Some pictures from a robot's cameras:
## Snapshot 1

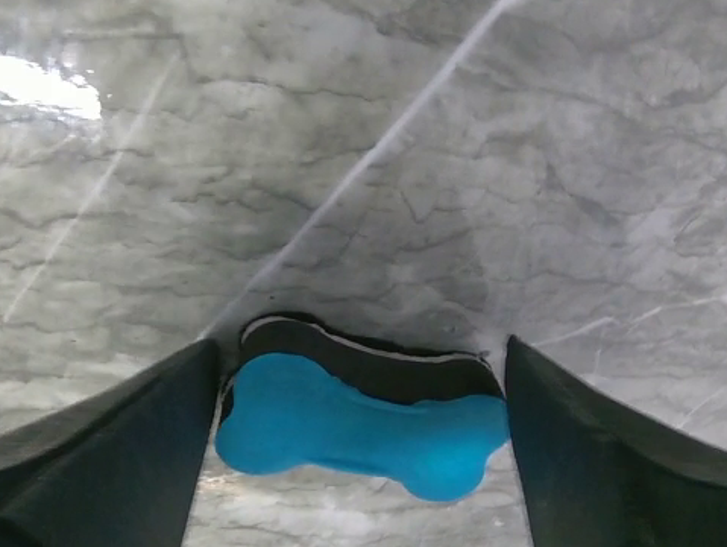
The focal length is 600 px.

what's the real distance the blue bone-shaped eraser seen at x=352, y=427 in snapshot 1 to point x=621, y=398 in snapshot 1 Looks like 9.1 centimeters.
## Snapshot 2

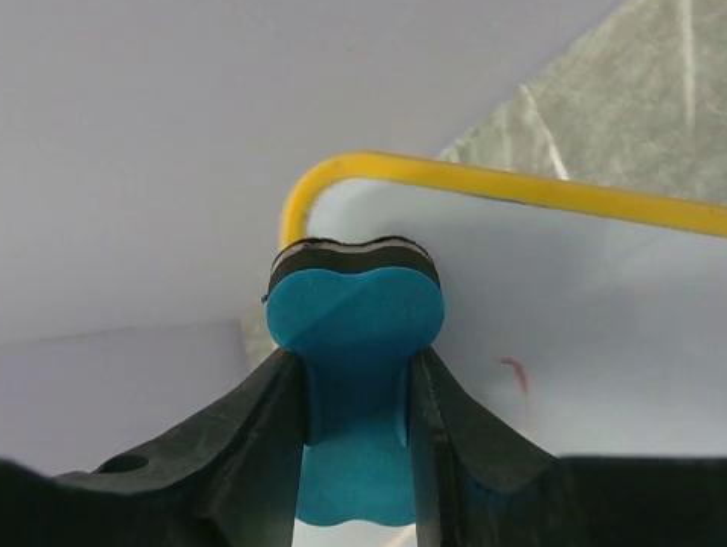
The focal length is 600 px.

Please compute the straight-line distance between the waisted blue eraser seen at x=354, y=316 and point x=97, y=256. Best guess: 36.7 centimeters.
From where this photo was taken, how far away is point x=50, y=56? It's about 21.6 centimeters away.
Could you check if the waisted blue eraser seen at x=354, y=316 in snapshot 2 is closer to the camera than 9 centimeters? Nope
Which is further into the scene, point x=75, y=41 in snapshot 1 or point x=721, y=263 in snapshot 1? point x=721, y=263 in snapshot 1
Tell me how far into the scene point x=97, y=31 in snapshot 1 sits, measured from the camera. I'd estimate 11.1 centimeters.
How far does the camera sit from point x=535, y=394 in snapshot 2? 16.2 centimeters or so.
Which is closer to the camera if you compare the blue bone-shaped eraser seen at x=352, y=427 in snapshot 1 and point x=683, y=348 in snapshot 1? Should be the blue bone-shaped eraser seen at x=352, y=427 in snapshot 1.
